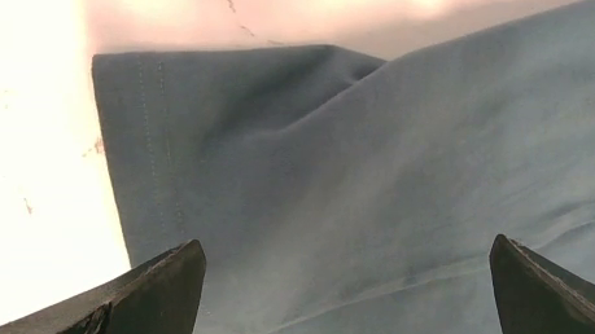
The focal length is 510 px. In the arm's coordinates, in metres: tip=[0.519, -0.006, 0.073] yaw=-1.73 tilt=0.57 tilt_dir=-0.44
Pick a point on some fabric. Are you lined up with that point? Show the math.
Fabric: at (346, 185)
Where the gripper would land: (320, 188)
Offset right in the image ≈ 0.010 m
Offset up in the image ≈ 0.001 m
Image right, in the arm's axes = (cos(yaw), sin(yaw)) = (cos(-1.73), sin(-1.73)) = (-0.159, -0.987)
Image up, in the arm's axes = (-sin(yaw), cos(yaw)) = (0.987, -0.159)
Move = offset right × image right + offset up × image up = 0.010 × (-0.159, -0.987) + 0.001 × (0.987, -0.159) = (-0.001, -0.010) m
New position = tip + move = (0.519, -0.006) + (-0.001, -0.010) = (0.518, -0.016) m
Length of the move = √((-0.001)² + (-0.010)²) = 0.010 m
Lined up (within 0.02 m)? 0.010 < 0.02, so yes
